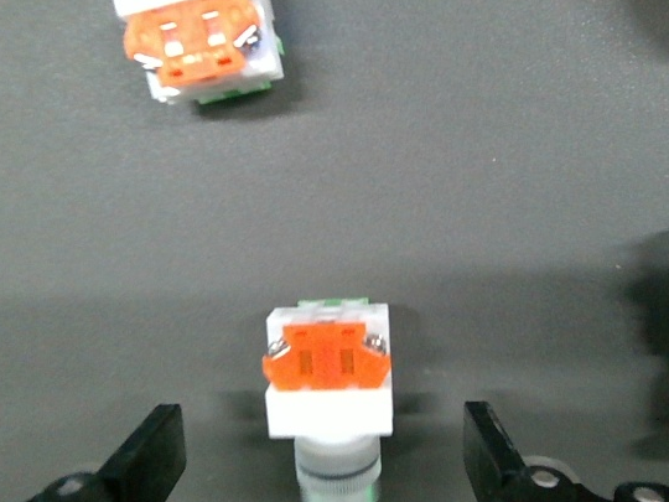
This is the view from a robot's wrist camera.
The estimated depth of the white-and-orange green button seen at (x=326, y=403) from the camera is 0.140 meters.
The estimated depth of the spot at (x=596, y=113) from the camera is 0.147 meters.
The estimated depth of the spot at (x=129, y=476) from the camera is 0.118 meters.
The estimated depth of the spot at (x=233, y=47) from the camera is 0.128 meters.
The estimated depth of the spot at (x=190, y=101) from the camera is 0.158 meters.
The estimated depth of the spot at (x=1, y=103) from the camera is 0.164 meters.
